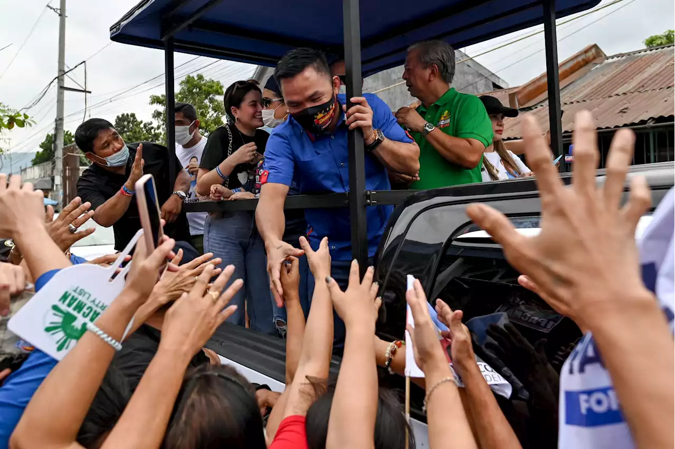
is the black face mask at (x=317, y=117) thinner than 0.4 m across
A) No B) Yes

B

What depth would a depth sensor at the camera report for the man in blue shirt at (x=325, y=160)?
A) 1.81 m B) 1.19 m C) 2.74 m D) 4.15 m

C

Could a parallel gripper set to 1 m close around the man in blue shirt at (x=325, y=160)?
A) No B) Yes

B

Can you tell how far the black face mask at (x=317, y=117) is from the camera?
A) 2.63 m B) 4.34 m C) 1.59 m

A

